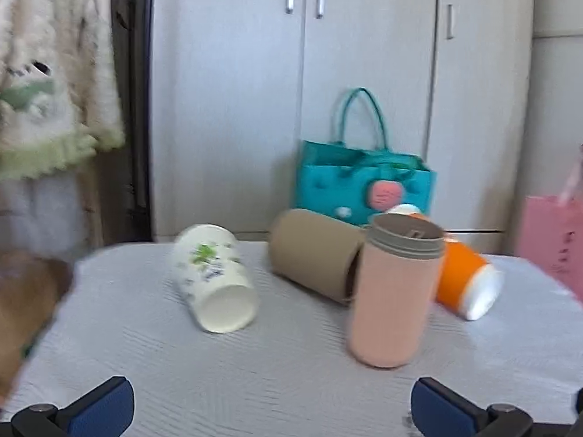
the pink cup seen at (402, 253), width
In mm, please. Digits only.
60
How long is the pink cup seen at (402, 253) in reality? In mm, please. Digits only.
121
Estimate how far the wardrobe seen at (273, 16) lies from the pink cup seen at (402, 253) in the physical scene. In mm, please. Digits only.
822
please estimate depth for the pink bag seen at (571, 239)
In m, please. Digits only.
0.859
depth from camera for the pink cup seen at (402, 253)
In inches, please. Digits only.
11.2
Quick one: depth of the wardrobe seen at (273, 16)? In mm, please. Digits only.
860
